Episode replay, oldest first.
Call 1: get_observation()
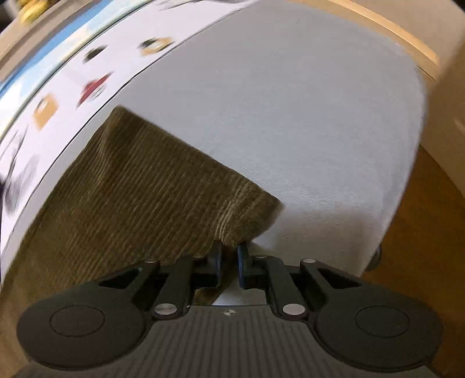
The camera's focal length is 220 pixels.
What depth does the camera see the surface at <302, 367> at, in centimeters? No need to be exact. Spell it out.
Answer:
Four centimetres.
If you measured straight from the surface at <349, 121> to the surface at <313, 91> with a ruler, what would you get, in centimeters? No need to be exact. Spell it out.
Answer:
Six centimetres.
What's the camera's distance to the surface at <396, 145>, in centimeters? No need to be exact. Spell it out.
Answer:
Twenty-two centimetres.
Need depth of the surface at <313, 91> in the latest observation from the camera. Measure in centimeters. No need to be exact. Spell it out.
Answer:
Twenty-five centimetres.
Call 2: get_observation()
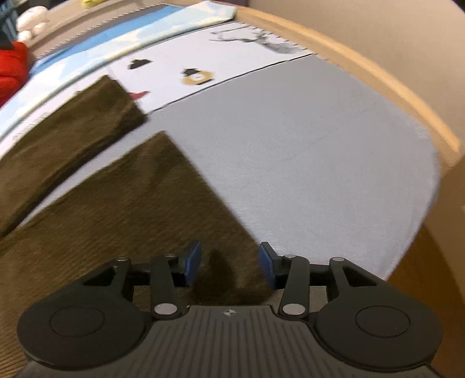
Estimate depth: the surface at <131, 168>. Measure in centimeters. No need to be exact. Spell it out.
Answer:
Twenty-five centimetres.
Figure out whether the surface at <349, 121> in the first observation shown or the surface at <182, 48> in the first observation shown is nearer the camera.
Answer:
The surface at <349, 121> in the first observation shown.
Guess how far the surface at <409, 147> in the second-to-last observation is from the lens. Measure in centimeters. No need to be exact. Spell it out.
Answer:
Twenty-one centimetres.
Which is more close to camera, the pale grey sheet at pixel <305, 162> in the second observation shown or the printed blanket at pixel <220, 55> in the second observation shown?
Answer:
The pale grey sheet.
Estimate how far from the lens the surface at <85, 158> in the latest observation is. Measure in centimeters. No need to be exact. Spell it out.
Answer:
Twenty-six centimetres.
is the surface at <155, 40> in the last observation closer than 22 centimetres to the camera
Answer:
No.
